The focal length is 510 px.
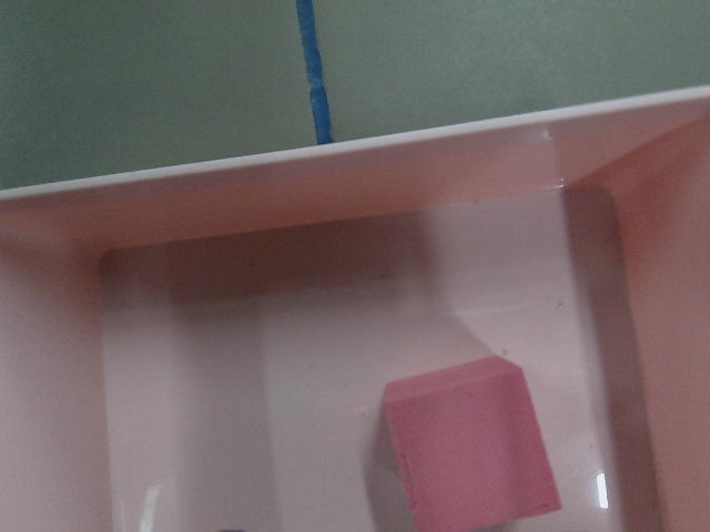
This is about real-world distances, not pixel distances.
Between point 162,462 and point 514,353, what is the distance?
0.210 metres

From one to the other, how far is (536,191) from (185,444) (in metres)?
0.246

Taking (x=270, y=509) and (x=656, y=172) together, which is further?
(x=270, y=509)

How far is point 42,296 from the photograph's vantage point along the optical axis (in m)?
0.268

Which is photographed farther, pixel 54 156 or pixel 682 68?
pixel 54 156

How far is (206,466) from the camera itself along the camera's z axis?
293 millimetres

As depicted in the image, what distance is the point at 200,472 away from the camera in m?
0.293

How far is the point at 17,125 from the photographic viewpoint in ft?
1.071

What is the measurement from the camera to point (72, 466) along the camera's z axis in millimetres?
273

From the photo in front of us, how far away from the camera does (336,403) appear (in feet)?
0.946

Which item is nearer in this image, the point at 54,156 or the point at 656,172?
the point at 656,172

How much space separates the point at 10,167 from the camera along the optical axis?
32.4 cm

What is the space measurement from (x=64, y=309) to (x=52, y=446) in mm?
72

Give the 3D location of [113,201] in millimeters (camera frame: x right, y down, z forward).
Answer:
(-108, -28, 228)

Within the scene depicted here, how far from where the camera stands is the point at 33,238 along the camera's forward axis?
0.867 ft

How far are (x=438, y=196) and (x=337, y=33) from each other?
0.122 metres

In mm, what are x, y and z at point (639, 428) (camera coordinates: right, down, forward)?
(150, 87, 271)

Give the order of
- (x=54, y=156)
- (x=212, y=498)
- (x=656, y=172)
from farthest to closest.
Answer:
1. (x=54, y=156)
2. (x=212, y=498)
3. (x=656, y=172)

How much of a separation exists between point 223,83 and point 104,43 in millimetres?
84

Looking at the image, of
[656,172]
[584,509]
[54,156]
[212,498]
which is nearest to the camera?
[656,172]

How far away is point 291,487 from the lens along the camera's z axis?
28.7 cm

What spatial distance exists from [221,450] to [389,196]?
0.172 m

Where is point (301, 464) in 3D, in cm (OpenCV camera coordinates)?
(-3.1, 11.3, 28.8)
